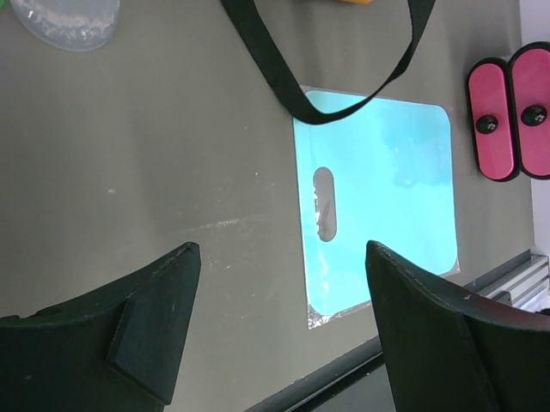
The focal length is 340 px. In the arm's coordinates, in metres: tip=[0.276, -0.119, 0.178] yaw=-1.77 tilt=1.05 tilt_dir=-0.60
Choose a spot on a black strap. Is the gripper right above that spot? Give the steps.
Black strap: pixel (245, 17)
Spot straight below the gripper: (175, 238)
Error right in the image: about 0.058 m
Error up in the image: about 0.210 m
Image right, in the arm's axes = (cos(yaw), sin(yaw)) = (cos(-1.77), sin(-1.77)) = (-0.198, -0.980)
Image up, in the arm's axes = (-sin(yaw), cos(yaw)) = (0.980, -0.198)
Move = error right * image right + error up * image up = 0.058 * (-0.198, -0.980) + 0.210 * (0.980, -0.198) = (0.194, -0.098) m
Goal = tip + move = (0.276, -0.119) + (0.194, -0.098) = (0.470, -0.217) m
Length of the move = sqrt(0.194^2 + (-0.098)^2) = 0.217 m
Lined up (within 0.02 m)? 0.217 >= 0.02, so no
